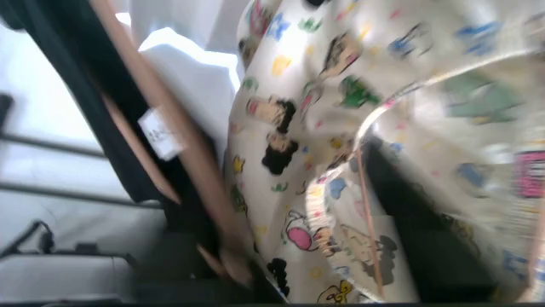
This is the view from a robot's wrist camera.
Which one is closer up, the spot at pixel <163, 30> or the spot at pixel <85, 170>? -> spot at pixel <85, 170>
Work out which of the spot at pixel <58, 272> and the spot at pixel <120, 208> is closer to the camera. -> spot at pixel <58, 272>
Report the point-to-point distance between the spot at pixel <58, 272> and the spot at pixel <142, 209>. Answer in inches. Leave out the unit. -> 12.9
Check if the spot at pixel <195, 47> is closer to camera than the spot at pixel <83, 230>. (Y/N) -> N
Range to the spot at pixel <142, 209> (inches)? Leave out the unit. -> 37.7
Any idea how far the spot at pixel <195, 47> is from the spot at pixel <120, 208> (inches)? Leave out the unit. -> 26.7
